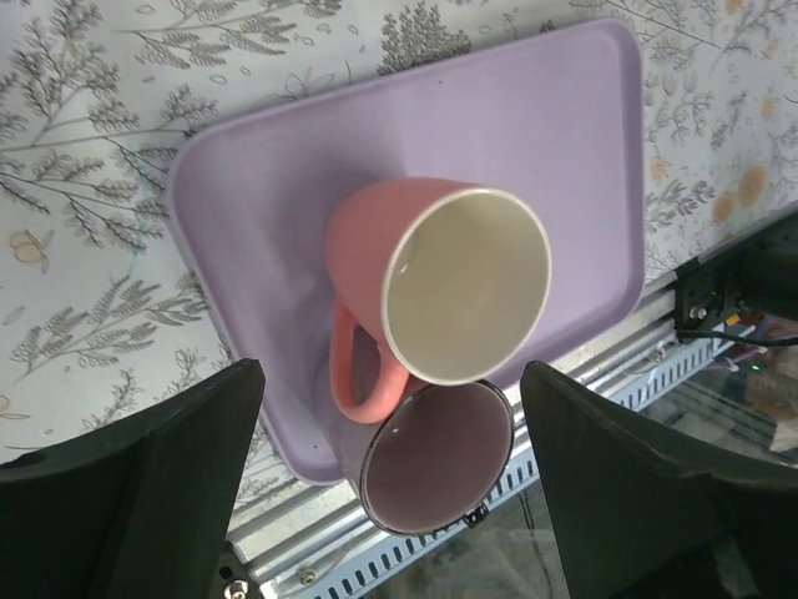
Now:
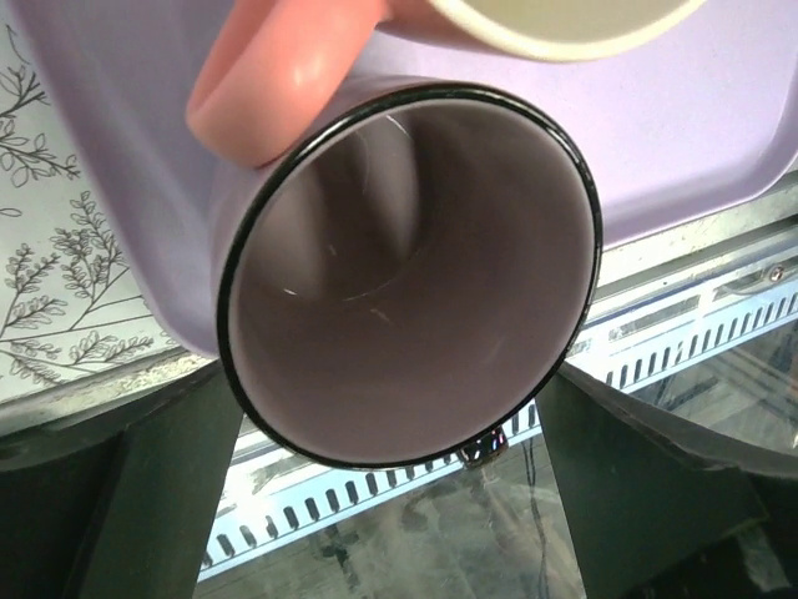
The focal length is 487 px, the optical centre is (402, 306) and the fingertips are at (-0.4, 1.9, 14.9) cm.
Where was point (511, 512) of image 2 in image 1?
[513, 554]
